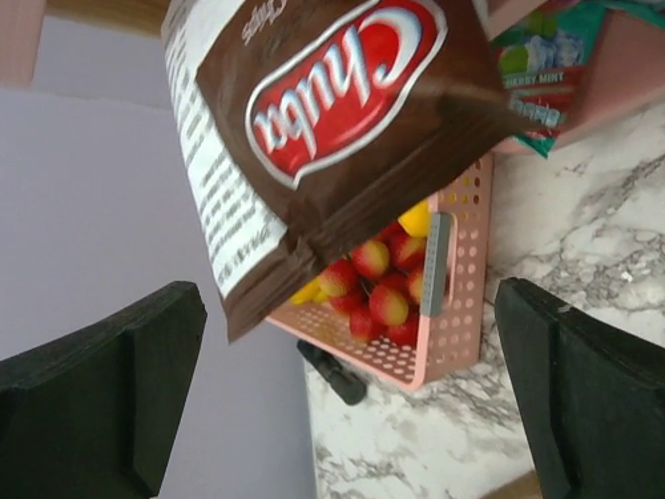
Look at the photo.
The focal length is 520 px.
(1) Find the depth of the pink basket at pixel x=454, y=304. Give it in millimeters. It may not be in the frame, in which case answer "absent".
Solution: 428 mm
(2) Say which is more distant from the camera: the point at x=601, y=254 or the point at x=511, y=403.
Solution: the point at x=511, y=403
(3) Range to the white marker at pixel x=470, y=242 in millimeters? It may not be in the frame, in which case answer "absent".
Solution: absent
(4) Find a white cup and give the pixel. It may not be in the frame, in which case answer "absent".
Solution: absent
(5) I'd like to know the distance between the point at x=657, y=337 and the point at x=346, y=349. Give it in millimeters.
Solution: 270 mm
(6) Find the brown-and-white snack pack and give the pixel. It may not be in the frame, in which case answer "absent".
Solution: x=327, y=104
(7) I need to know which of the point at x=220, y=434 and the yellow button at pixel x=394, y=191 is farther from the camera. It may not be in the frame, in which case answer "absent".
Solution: absent
